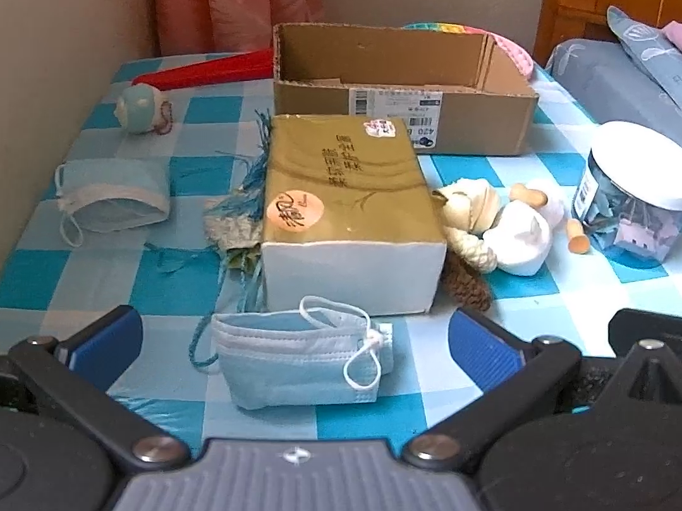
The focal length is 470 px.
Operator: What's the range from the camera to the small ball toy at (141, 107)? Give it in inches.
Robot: 15.8 in
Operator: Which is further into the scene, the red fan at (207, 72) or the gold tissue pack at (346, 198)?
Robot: The red fan
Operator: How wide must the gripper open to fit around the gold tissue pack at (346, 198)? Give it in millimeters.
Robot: 94 mm
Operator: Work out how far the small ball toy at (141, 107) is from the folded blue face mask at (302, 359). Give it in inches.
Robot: 11.4 in
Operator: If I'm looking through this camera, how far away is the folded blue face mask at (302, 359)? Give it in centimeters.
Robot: 20.3 cm
